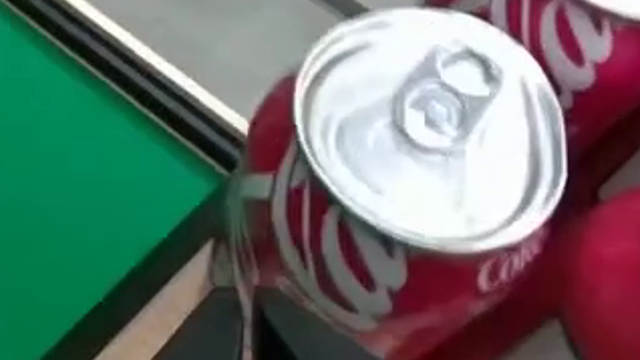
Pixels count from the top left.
Distance from point (x=55, y=9) to the red Coca-Cola can near (x=403, y=194)?
(A) 26 cm
(B) 95 cm
(C) 62 cm
(D) 40 cm
(D) 40 cm
Distance from camera to the red Coca-Cola can near (x=403, y=194): does it exceed 6 cm?
(A) No
(B) Yes
(B) Yes
please estimate depth for point (x=638, y=292)
(A) 27 cm
(B) 13 cm
(B) 13 cm
If I'm looking through this camera, how far away is point (x=494, y=278)?
(A) 13 cm
(B) 2 cm
(C) 4 cm
(D) 7 cm
(A) 13 cm
